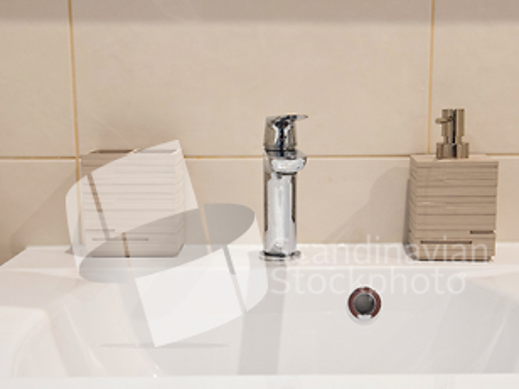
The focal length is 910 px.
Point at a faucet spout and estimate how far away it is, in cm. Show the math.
Position in the image: (282, 187)
Opposite edges: (280, 260), (282, 117)
Size in pixels = √((282 - 280)² + (260 - 117)²) = 143 px
Real size ≈ 15.1 cm
Distance from the camera = focal length × real size / size in pixels = 910 × 15.1 / 143 = 96.1 cm
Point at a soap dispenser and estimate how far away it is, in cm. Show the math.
Position in the image: (452, 199)
Opposite edges: (450, 260), (454, 110)
Size in pixels = √((454 - 450)² + (260 - 110)²) = 150 px
Real size ≈ 15.9 cm
Distance from the camera = focal length × real size / size in pixels = 910 × 15.9 / 150 = 96.5 cm
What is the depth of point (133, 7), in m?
1.003
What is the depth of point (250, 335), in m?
0.913
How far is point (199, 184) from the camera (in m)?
1.038
